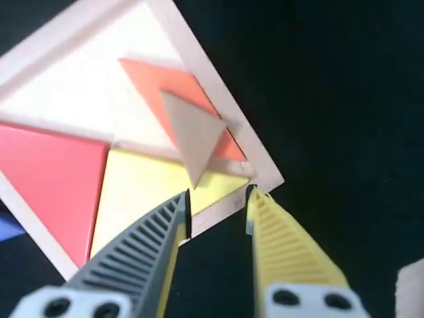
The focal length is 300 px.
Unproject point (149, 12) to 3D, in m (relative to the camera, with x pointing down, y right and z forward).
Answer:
(-0.064, -0.025, 0.136)

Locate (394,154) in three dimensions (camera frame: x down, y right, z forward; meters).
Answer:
(-0.001, 0.092, 0.147)

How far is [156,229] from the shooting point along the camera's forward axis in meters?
0.103

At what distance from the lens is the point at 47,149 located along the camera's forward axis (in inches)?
5.73

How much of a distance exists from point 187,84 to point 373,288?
144mm

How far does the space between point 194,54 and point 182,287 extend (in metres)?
0.119

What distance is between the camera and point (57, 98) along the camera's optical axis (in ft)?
0.472

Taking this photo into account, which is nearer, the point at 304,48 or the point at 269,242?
the point at 269,242

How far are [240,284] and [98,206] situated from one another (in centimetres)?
8.5

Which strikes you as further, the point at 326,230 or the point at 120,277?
the point at 326,230

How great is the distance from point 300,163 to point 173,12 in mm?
93

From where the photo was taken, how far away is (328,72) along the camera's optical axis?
14.2 cm

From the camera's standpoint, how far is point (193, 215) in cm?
15.3

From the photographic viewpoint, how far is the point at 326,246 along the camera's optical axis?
0.515 ft

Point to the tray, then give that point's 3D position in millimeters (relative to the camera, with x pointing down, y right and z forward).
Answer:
[201, 66], at (-41, -1, 140)

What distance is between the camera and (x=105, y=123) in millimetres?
148

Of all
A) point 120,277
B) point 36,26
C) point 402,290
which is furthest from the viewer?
point 402,290

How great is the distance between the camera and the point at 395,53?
0.140 m
